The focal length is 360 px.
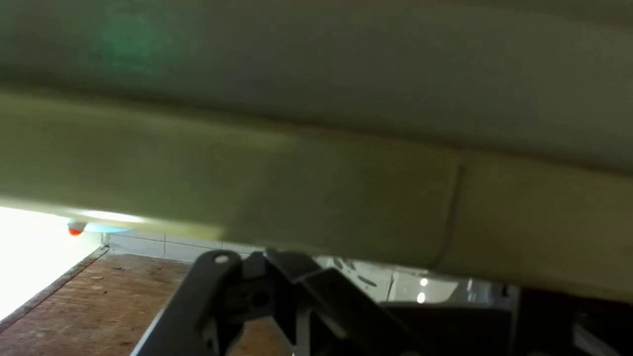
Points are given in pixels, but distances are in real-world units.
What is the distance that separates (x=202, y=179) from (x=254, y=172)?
0.011 metres

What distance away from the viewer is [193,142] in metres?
0.072

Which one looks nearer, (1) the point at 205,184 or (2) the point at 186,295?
(1) the point at 205,184

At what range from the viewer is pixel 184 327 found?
0.279 ft

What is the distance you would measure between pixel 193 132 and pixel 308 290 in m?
0.048

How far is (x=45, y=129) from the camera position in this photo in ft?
0.236

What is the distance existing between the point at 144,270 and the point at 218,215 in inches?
26.56

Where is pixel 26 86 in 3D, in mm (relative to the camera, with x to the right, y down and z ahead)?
(-58, -18, 72)

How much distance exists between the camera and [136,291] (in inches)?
23.47

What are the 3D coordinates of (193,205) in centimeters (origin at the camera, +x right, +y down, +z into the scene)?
(-2.6, 0.5, 7.4)

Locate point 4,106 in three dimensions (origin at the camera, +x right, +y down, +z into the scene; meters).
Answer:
(-0.062, -0.014, 0.071)

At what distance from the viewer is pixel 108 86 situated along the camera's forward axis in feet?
0.243

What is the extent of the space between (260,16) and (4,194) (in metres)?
0.064

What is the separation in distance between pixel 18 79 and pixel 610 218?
123mm

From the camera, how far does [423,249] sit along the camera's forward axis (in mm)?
75

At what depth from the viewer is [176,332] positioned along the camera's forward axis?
0.275 ft

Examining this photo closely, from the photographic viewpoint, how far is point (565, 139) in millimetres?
74

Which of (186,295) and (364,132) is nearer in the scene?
(364,132)

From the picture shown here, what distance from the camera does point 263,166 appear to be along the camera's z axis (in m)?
0.073

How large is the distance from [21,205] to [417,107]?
8.4cm

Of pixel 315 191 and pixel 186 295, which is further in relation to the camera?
pixel 186 295
